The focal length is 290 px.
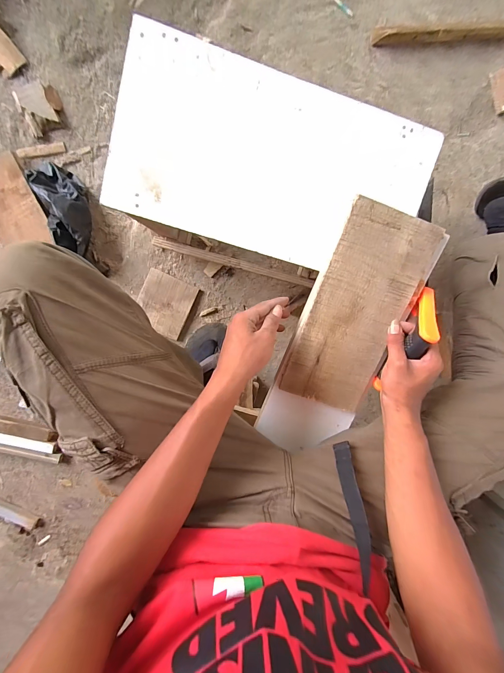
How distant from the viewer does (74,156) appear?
0.625 meters

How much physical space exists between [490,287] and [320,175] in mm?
405

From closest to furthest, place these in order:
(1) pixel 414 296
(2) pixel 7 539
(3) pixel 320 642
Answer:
(3) pixel 320 642 < (1) pixel 414 296 < (2) pixel 7 539

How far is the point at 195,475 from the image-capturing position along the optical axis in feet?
1.033

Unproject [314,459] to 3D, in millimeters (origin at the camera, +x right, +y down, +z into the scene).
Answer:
(89, 176, 412)

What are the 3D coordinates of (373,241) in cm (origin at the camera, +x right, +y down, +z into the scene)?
(16.1, -12.7, 38.5)

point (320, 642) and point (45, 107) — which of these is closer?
point (320, 642)

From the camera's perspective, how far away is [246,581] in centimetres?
27.6

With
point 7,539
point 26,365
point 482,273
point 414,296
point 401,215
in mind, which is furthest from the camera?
point 7,539

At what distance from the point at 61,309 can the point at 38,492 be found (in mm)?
663

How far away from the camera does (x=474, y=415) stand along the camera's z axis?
0.430 metres

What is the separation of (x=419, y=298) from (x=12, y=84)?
34.40 inches

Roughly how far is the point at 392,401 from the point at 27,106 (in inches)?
34.20

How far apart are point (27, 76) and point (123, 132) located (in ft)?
1.507

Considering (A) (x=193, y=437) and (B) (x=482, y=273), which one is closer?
(A) (x=193, y=437)

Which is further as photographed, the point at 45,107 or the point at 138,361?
the point at 45,107

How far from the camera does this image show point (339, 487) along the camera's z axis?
390mm

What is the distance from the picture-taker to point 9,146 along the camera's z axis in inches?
24.19

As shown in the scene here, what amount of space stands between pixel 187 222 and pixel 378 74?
22.78 inches

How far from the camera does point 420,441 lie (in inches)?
14.65

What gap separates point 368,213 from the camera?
0.375 meters

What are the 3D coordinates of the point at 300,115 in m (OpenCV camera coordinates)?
(0.063, -0.290, 0.379)

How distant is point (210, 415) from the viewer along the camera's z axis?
0.323 metres
